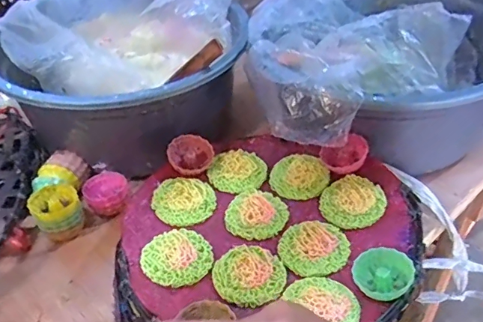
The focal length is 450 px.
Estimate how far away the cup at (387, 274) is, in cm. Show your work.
Edges: (351, 274), (416, 274)
True size ≈ 6.9 cm
Size in the image = 416 - 351 = 65 px
Distance = focal length × true size / size in the image = 450 × 6.9 / 65 = 47.8 cm
